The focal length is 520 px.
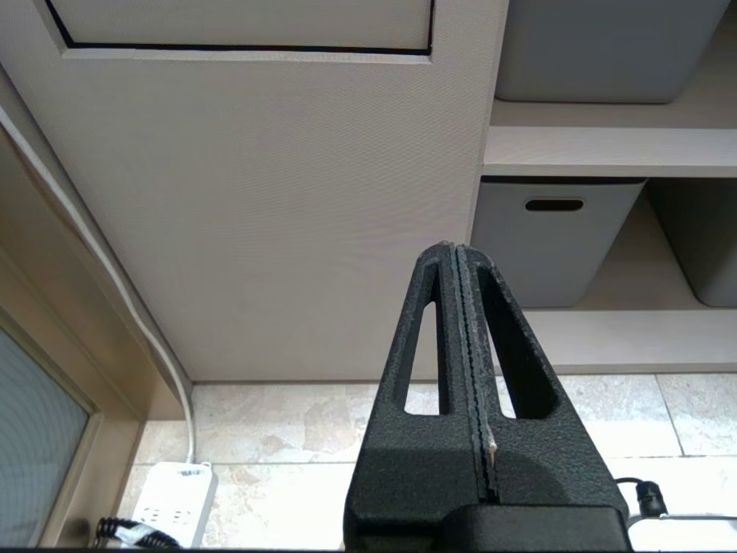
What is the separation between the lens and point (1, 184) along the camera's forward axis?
46.5cm

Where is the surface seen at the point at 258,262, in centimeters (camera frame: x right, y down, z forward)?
(-12.6, -1.6, 61.3)

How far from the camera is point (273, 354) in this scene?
0.78 metres

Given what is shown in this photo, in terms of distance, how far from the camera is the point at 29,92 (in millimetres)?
441

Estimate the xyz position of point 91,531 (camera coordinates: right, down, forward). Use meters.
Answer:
(-0.362, 0.335, 0.696)

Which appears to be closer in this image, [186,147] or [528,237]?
[186,147]

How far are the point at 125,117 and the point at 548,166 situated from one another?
40.3 centimetres

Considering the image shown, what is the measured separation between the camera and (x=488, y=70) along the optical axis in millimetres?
428

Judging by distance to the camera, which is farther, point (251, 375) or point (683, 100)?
point (251, 375)

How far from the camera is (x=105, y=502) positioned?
28.73 inches

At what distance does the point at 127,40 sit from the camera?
42.6cm

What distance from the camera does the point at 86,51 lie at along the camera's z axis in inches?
16.65

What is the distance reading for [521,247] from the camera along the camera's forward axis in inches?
29.89

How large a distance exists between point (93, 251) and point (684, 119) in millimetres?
659

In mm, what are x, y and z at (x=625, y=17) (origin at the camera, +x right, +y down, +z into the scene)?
(259, -262, 496)

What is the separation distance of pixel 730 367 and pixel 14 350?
1.02 meters

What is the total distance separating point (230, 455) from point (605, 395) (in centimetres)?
61.3

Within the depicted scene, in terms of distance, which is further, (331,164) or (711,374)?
(711,374)

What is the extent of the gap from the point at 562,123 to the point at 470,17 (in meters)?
0.22

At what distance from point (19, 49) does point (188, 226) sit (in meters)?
0.21

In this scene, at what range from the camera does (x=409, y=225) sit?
1.865 ft
